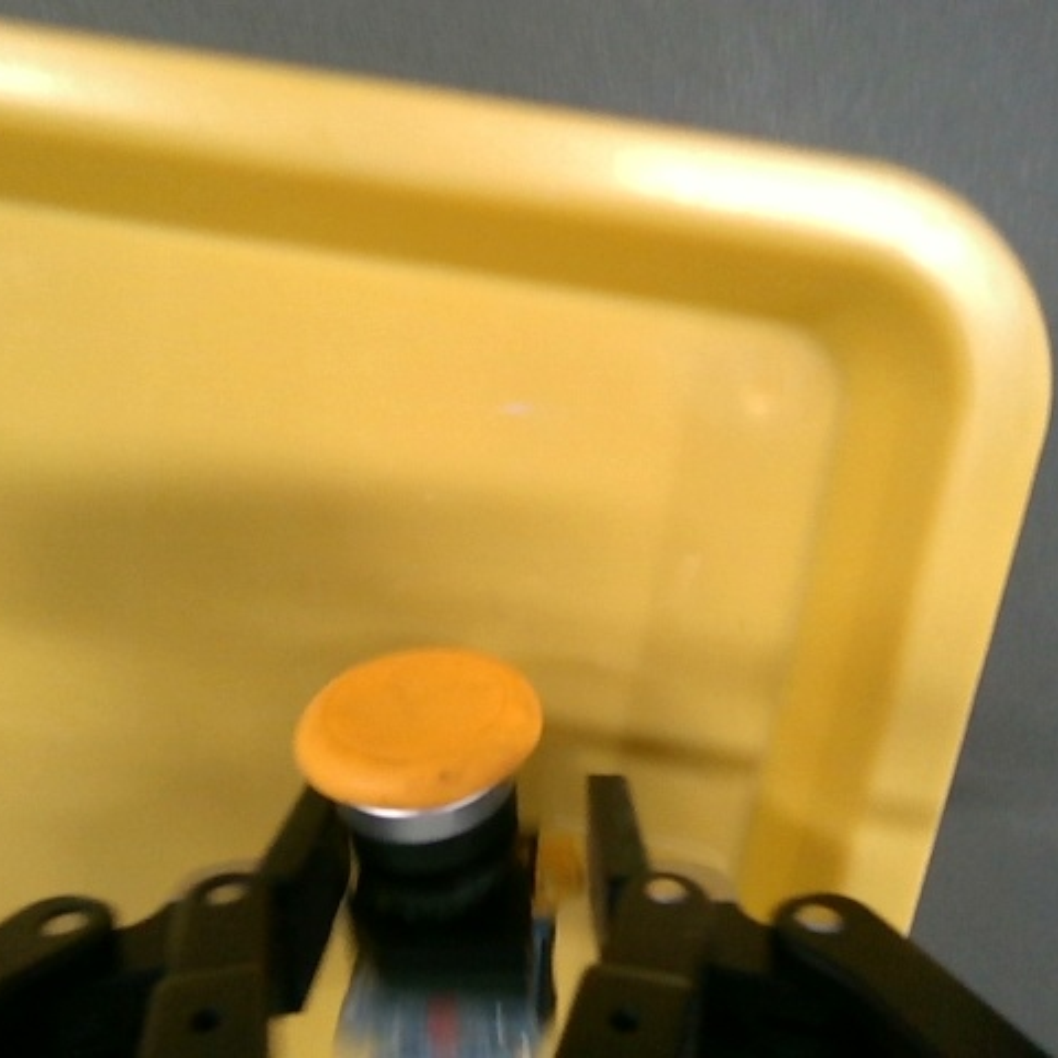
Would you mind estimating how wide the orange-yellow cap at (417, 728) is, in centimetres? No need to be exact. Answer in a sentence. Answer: The orange-yellow cap at (417, 728) has a width of 4 cm.
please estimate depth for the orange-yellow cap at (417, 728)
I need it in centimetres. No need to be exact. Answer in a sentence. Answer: In camera coordinates, the orange-yellow cap at (417, 728) has a depth of 14 cm.
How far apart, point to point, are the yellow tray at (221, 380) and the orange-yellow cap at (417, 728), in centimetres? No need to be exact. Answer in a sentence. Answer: The distance of the yellow tray at (221, 380) from the orange-yellow cap at (417, 728) is about 8 cm.
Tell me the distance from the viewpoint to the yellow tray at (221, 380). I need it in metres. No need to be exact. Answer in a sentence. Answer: The depth of the yellow tray at (221, 380) is 0.17 m.
